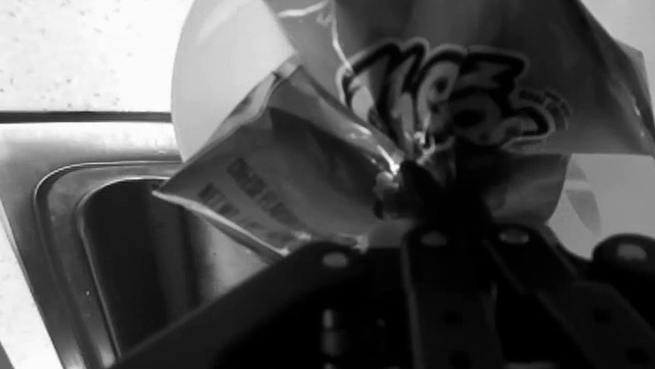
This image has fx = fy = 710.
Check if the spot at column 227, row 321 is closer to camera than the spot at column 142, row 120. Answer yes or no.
yes
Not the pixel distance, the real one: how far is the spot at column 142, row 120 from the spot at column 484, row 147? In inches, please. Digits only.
9.6
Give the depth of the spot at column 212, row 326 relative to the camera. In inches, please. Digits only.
4.1
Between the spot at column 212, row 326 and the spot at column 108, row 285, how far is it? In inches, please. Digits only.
15.4
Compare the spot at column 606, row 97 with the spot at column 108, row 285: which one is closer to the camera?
spot at column 606, row 97
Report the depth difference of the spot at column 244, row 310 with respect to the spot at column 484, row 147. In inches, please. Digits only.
-1.7
